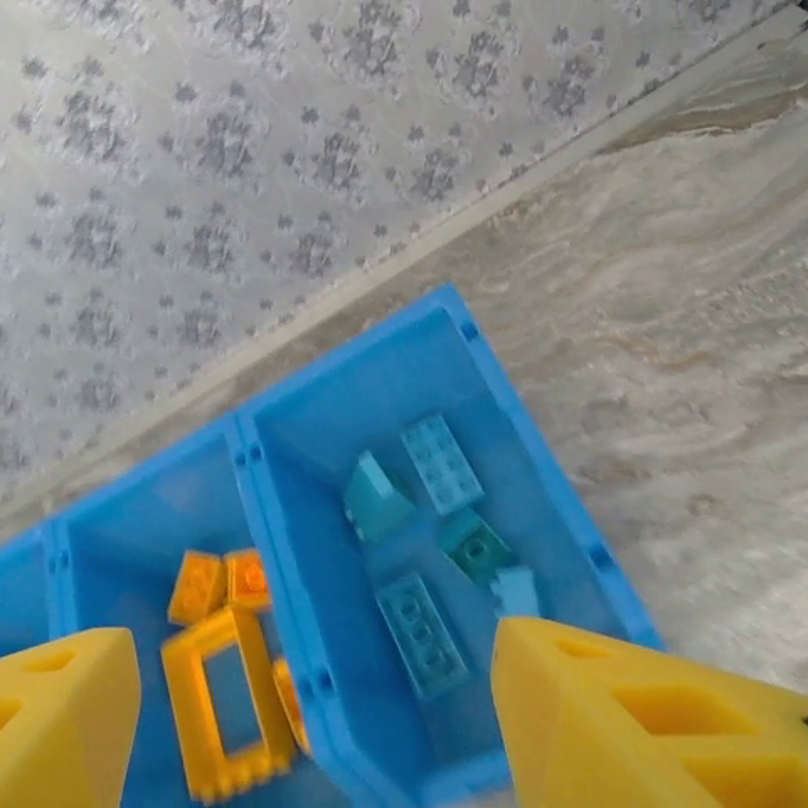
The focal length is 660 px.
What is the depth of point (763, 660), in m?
0.33
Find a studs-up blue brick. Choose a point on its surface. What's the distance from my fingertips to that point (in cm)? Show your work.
Where the fingertips would meet: pixel (314, 653), depth ≈ 9.3 cm
Studs-up blue brick: pixel (445, 470), depth ≈ 42.7 cm
Ahead = object depth − fingertip depth = 42.7 − 9.3 = 33.4 cm
Right of the fingertips ≈ 8.9 cm
Down from the fingertips ≈ 0.7 cm
Distance = √(ahead² + right² + down²) = √(33.4² + 8.9² + 0.7²) = 34.6 cm
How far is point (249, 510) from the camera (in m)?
0.38
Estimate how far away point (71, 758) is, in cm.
7.0
